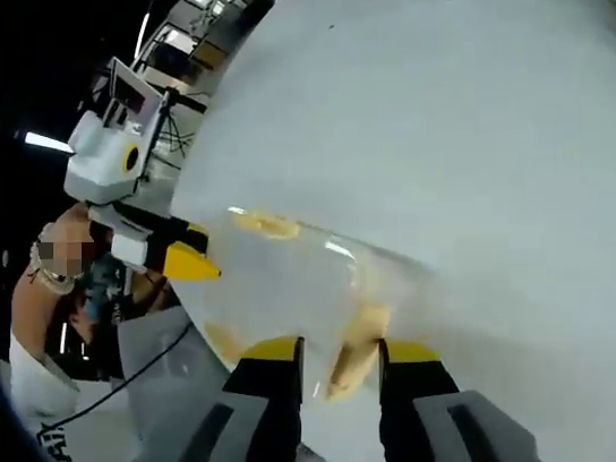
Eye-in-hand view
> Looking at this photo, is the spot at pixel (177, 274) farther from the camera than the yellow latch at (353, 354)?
Yes
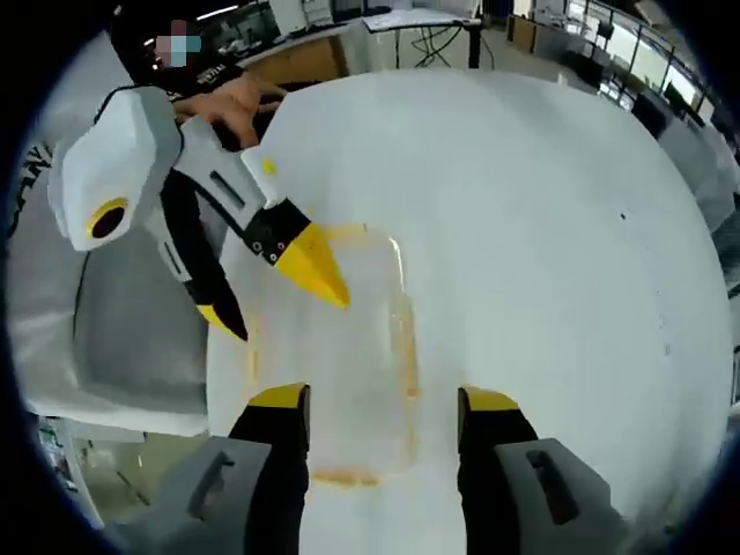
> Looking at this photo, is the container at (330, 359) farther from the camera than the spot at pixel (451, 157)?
No
